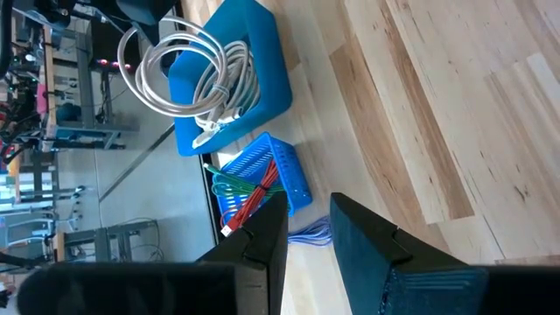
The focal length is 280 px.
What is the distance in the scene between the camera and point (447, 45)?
0.268 meters

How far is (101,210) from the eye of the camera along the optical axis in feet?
13.071

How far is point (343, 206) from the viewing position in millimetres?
90

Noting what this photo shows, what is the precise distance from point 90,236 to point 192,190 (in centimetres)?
110.9

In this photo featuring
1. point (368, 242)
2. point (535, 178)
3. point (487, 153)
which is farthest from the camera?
point (487, 153)

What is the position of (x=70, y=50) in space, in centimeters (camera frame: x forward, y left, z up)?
(300.7, 226.8, 118.3)

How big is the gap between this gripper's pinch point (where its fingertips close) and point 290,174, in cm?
25.6

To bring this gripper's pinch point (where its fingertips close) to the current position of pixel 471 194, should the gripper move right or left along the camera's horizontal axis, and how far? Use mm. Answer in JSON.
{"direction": "right", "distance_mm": 160}

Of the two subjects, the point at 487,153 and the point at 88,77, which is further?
the point at 88,77

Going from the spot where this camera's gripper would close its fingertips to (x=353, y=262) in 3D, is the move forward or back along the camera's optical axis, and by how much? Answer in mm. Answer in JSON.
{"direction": "back", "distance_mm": 28}

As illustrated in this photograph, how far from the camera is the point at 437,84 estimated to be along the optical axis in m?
0.273

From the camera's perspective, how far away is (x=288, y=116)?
417 millimetres

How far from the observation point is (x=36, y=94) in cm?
275.2

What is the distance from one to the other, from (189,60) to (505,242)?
0.535 metres

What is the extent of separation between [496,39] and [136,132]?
345.5 cm

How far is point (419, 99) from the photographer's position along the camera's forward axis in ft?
0.938

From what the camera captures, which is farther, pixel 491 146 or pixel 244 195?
pixel 244 195

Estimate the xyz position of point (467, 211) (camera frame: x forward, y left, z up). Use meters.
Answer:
(0.255, -0.168, -0.046)

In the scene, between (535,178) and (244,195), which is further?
(244,195)

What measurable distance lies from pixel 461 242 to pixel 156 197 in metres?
2.937

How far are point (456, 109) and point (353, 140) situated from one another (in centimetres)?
11.2

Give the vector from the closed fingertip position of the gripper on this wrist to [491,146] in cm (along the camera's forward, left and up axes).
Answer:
(13.3, -17.1, 3.1)

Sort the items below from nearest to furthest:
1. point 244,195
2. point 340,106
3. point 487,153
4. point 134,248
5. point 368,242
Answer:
point 368,242 < point 487,153 < point 340,106 < point 244,195 < point 134,248

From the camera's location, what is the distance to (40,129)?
8.958ft

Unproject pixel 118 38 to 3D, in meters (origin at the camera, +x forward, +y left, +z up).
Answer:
(3.008, 1.751, 1.303)

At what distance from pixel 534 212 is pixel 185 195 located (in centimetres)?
239.4

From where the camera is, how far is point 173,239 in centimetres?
253.1
